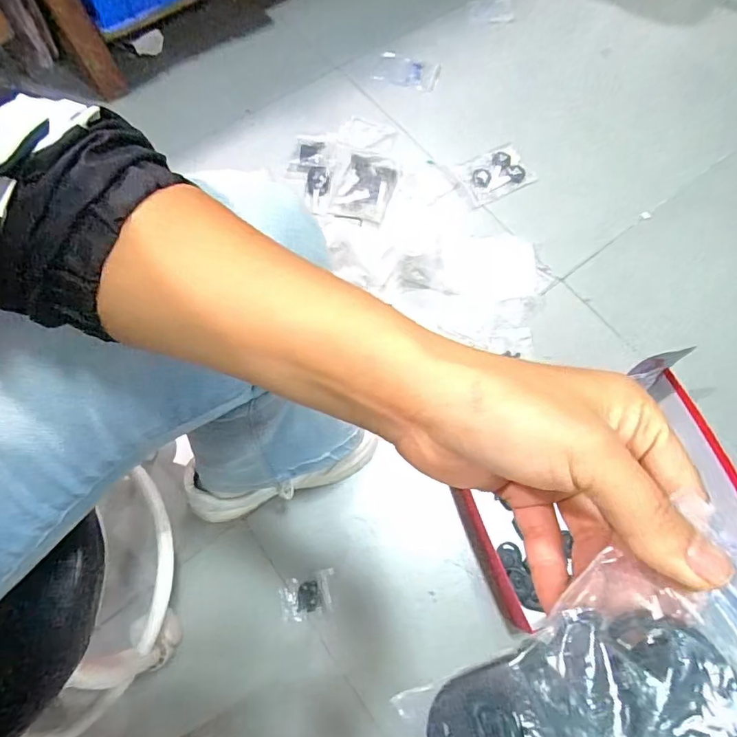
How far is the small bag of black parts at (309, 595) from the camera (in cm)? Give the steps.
Opposite edges: (279, 595), (330, 595)
True size ≈ 6.4 cm
Size in pixels = 330 - 279 = 51 px
Focal length ≈ 480 px
Depth = focal length · true size / size in pixels = 480 · 6.4 / 51 = 60.2 cm
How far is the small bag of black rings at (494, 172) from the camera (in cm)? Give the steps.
Opposite edges: (463, 189), (522, 161)
True size ≈ 11.4 cm
Size in pixels = √((522 - 463)² + (189 - 161)²) = 65 px
Depth = focal length · true size / size in pixels = 480 · 11.4 / 65 = 84.2 cm
